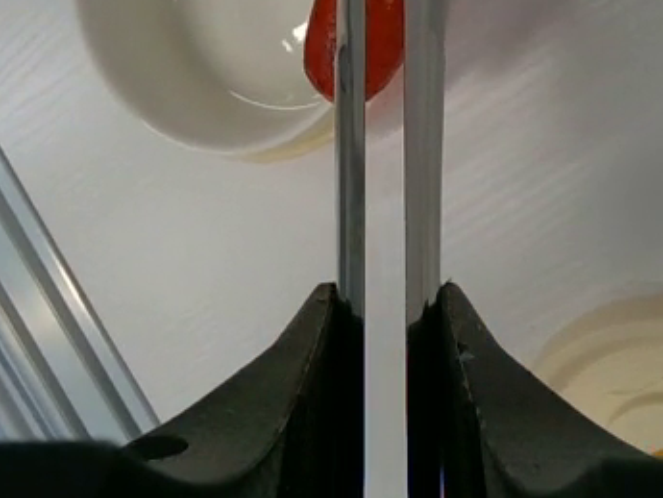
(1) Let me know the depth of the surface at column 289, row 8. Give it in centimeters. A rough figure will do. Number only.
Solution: 26
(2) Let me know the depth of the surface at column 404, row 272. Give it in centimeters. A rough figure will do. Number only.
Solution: 28
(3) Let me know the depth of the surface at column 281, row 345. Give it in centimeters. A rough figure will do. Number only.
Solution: 11
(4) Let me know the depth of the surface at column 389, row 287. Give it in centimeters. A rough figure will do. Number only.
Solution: 29
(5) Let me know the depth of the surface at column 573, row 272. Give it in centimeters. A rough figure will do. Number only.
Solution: 26
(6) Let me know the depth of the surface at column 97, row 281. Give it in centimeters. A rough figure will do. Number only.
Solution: 35
